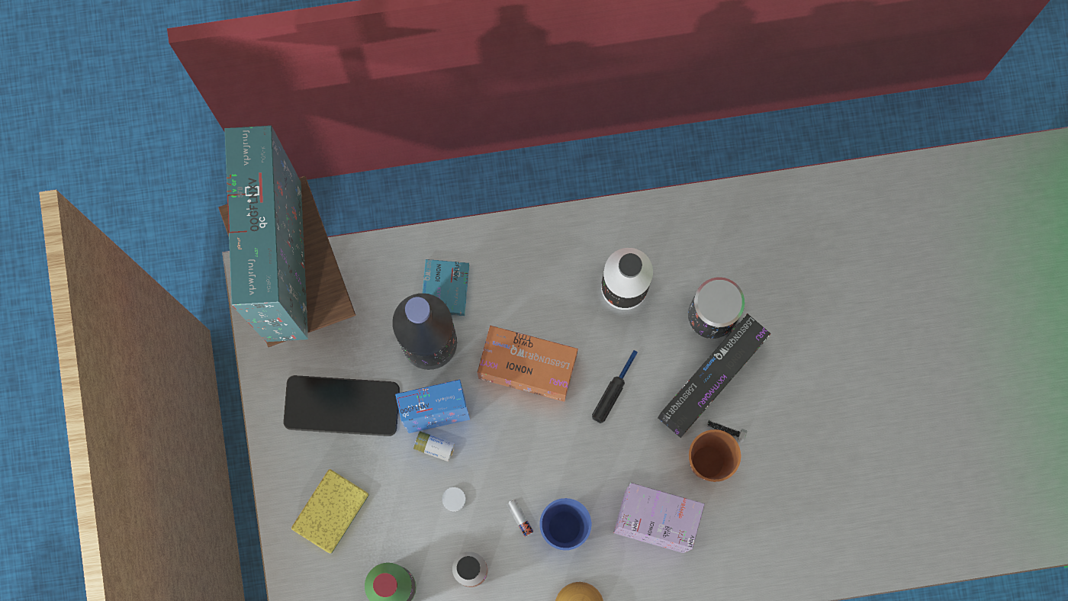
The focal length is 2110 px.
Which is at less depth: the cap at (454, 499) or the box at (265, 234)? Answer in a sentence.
Looking at the cap at (454, 499) and the box at (265, 234), what sits nearer the lens is the box.
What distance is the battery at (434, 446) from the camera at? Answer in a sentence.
The z-distance from the camera to the battery at (434, 446) is 9.2 feet.
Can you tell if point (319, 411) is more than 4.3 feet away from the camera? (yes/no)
Yes
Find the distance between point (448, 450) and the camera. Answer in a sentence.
In camera coordinates, point (448, 450) has a depth of 9.2 feet.
